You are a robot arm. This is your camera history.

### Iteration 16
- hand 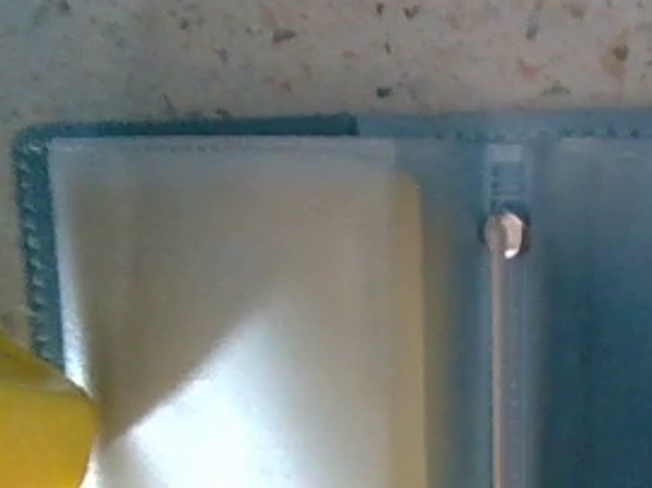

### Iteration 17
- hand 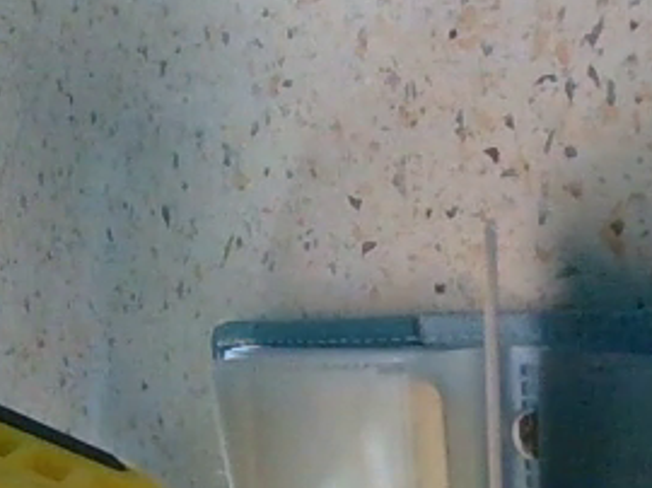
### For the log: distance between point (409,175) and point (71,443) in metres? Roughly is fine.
roughly 0.08 meters

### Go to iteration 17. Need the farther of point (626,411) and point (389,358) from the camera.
point (389,358)

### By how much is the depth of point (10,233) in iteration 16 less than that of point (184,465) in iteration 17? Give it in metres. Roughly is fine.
0.04 meters

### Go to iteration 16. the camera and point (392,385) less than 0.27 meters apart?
yes

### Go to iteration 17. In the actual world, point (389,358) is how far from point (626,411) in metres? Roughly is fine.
roughly 0.04 meters

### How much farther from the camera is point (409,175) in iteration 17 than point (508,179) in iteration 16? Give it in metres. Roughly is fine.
0.02 meters

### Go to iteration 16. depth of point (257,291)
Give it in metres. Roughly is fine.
roughly 0.13 meters

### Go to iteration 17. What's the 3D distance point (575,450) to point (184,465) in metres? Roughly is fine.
roughly 0.11 meters

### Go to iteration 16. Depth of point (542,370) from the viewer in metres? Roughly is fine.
roughly 0.12 meters

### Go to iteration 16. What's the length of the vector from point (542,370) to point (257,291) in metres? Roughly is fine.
roughly 0.04 meters

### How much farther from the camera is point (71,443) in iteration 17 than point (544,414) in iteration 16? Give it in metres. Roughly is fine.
0.06 meters

